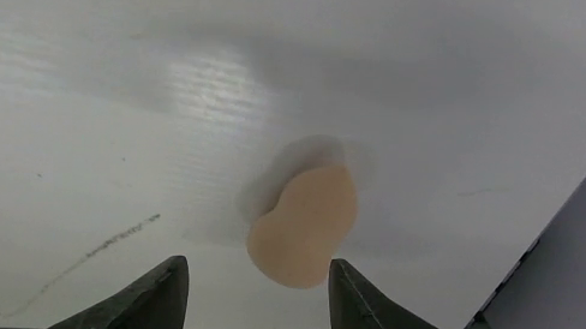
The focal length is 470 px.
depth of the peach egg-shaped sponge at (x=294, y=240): 19.3cm
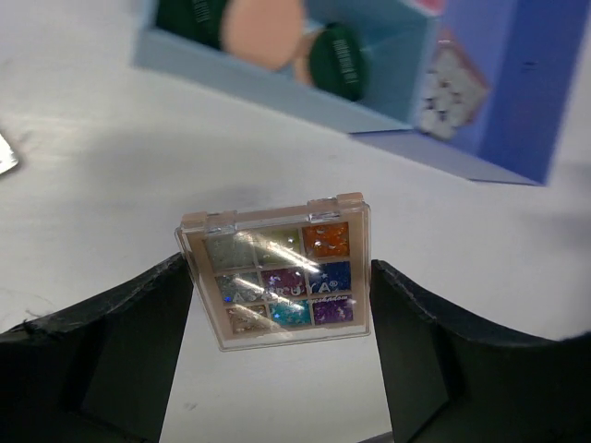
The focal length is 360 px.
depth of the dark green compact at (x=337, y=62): 25.3cm
